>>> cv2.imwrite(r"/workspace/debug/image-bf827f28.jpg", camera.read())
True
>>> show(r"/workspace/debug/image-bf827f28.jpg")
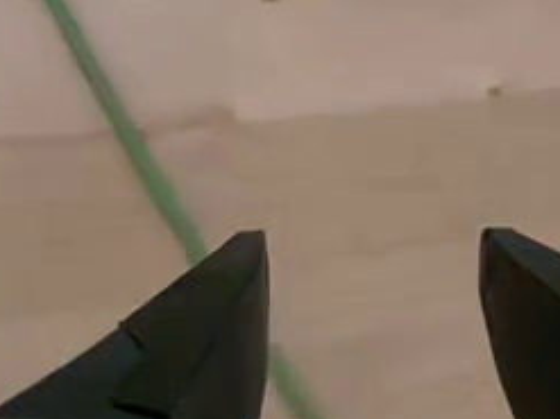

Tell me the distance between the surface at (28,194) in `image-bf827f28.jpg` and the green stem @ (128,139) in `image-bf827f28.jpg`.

1.2 in

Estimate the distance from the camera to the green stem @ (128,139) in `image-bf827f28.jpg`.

8.4 in

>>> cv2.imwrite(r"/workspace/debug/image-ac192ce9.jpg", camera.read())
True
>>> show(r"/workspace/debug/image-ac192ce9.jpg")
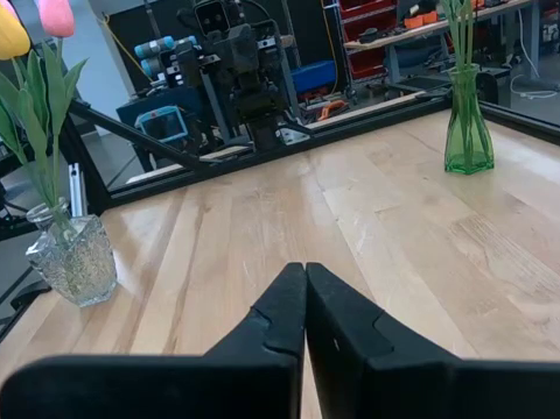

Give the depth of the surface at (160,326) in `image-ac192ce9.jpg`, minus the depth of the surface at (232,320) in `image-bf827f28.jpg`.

11.5 in

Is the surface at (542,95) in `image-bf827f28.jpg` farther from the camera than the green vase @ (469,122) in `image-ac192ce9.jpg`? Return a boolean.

False

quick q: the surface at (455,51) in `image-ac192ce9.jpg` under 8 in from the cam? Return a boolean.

False

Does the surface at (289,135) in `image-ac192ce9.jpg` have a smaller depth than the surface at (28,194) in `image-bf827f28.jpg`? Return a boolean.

False

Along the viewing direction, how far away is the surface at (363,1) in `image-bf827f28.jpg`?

9.1 in

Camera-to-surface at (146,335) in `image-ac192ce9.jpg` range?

14.6 in

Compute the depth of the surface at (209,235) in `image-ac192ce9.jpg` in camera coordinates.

20.7 in

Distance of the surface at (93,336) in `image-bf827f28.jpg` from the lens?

8.6 in

